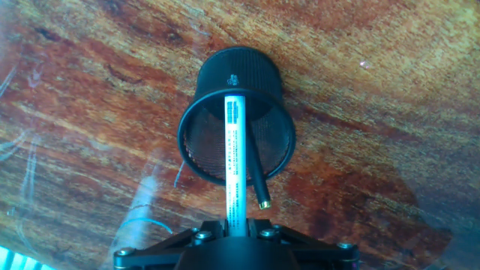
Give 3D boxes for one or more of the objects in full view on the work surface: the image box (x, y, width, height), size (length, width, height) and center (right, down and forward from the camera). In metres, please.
black mesh pen holder: [178, 47, 118, 161]; [0.086, 0.085, 0.104]; [-0.001, -0.021, 0.291] m

